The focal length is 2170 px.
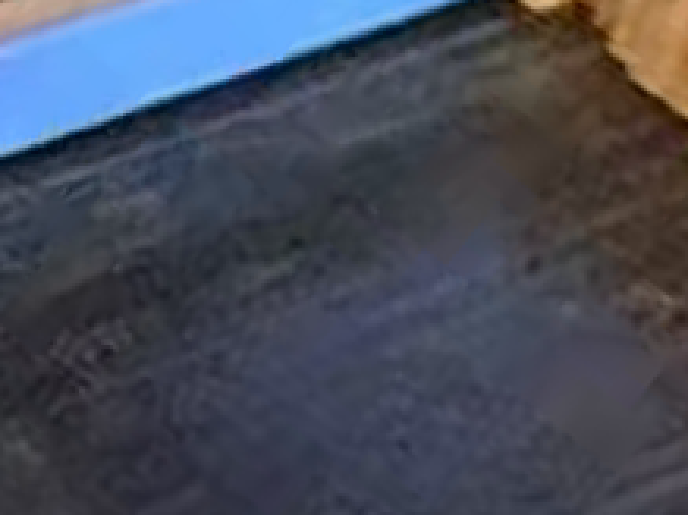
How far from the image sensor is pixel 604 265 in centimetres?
91.2

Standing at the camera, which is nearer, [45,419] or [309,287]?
[45,419]

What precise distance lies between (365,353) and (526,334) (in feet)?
0.23

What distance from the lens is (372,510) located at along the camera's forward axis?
2.606 ft

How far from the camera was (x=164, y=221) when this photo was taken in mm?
886

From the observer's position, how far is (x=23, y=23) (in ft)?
2.92

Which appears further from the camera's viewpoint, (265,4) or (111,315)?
(265,4)

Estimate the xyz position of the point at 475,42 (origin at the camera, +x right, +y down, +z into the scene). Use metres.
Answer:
(0.062, -0.101, 1.025)

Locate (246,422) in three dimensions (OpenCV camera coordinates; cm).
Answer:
(-3.7, 6.2, 81.5)

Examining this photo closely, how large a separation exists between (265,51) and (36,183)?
0.14 m

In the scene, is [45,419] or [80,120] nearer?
[45,419]

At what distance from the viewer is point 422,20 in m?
1.01

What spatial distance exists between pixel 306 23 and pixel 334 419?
222 millimetres

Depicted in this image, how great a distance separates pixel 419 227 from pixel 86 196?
0.14 m

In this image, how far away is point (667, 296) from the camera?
907 millimetres

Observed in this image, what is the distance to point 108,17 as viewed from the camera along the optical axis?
0.91m

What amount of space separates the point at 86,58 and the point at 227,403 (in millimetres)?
176

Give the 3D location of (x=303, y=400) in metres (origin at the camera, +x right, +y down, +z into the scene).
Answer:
(-0.016, 0.054, 0.829)

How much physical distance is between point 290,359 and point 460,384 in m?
0.07

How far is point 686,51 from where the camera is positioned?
98.1cm

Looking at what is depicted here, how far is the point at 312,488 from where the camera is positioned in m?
0.80
